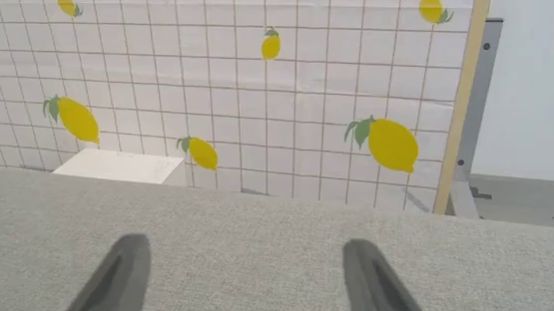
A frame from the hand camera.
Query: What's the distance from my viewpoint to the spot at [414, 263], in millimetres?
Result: Roughly 278 mm from the viewpoint.
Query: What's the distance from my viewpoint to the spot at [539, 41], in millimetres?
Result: Roughly 855 mm from the viewpoint.
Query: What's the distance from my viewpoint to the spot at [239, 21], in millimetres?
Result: Roughly 793 mm from the viewpoint.
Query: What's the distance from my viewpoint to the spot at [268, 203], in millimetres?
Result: Roughly 343 mm from the viewpoint.
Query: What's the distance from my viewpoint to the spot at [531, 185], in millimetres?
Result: Roughly 962 mm from the viewpoint.
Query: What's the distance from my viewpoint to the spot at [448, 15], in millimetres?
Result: Roughly 727 mm from the viewpoint.
